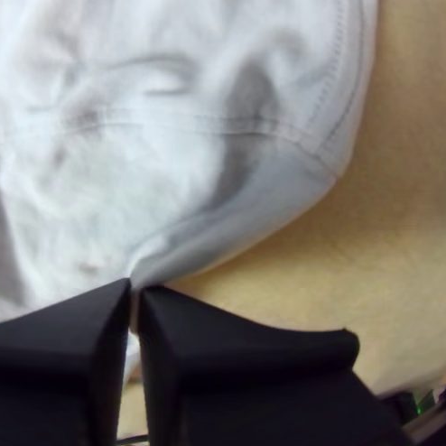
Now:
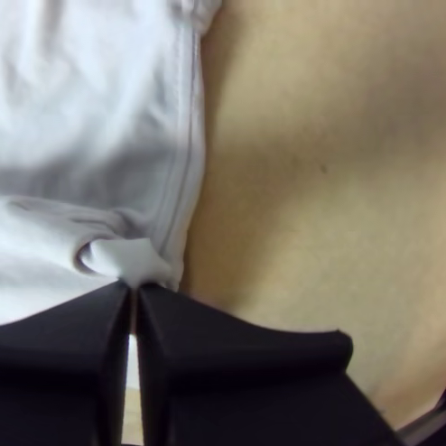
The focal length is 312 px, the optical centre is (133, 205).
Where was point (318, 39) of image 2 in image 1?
out of view
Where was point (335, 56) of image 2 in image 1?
out of view
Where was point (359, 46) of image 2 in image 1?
out of view
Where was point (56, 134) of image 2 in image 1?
out of view
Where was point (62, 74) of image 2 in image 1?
out of view
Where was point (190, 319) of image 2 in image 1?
on the gripper
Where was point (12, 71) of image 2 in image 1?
out of view
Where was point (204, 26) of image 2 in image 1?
out of view
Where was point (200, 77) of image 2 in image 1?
out of view
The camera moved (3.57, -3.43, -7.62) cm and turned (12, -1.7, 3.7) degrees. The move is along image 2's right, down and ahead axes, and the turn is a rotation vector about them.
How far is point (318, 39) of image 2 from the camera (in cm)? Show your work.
Same point in image 1: out of view, so can't triangulate
Depth by eye ≈ 11.1 cm
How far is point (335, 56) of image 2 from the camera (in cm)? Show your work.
Same point in image 1: out of view, so can't triangulate
Depth by eye ≈ 11.0 cm
